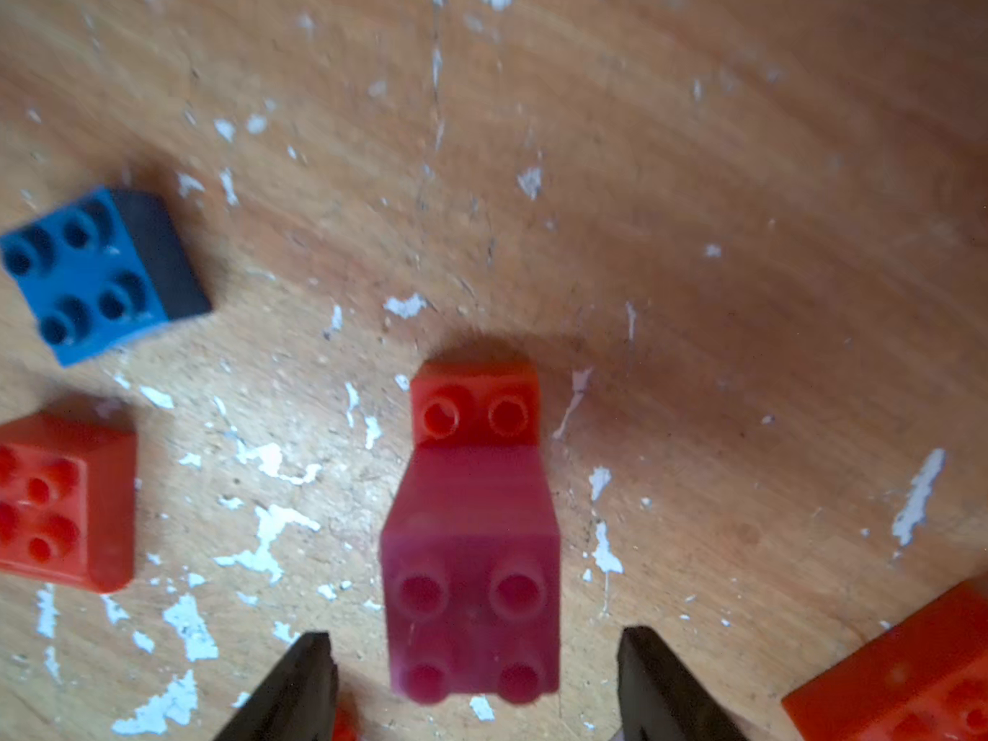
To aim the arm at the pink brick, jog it 0.2 cm left and 2.7 cm up.
